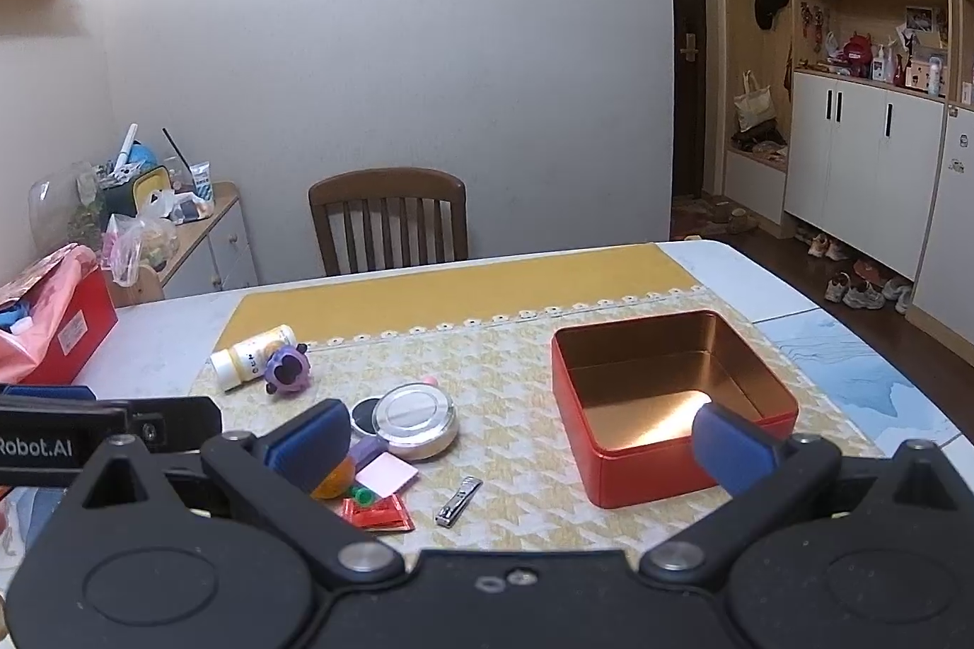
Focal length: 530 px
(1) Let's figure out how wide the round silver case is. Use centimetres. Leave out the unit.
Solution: 7.4
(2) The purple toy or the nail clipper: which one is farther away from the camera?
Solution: purple toy
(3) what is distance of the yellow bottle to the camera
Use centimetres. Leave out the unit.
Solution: 54.2
